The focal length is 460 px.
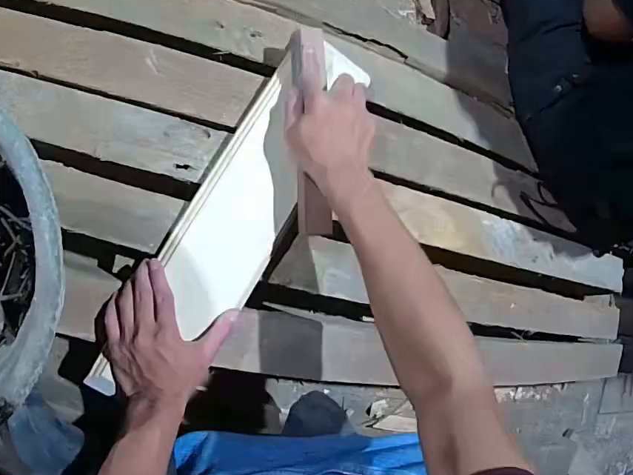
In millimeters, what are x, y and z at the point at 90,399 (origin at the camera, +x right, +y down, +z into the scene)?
(-265, 204, 478)

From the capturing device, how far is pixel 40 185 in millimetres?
246

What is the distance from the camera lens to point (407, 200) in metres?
0.600

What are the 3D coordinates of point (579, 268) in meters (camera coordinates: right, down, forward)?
(0.484, 0.068, 0.736)

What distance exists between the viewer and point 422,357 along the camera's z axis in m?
0.343

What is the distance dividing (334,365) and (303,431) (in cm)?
9.8

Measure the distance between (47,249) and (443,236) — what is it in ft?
1.664

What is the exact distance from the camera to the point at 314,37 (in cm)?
47.6

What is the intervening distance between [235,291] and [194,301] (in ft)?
0.151

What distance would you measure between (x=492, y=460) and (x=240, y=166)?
1.204 feet

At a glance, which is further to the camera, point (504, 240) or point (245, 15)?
point (504, 240)

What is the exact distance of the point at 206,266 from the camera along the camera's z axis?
18.09 inches

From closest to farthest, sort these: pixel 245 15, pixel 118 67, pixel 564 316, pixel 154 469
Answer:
pixel 154 469 < pixel 118 67 < pixel 245 15 < pixel 564 316

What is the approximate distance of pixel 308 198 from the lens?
48.5cm

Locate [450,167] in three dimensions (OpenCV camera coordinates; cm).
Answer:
(19.4, -9.7, 63.2)

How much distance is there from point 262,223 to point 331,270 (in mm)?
110

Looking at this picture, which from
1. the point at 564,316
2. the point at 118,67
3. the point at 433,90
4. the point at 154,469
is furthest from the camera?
the point at 564,316

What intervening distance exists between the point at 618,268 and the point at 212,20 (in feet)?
2.914

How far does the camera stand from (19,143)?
23.7 cm

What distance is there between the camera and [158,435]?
14.53 inches

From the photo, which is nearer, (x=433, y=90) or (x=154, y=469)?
(x=154, y=469)

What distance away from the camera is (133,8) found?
1.481ft
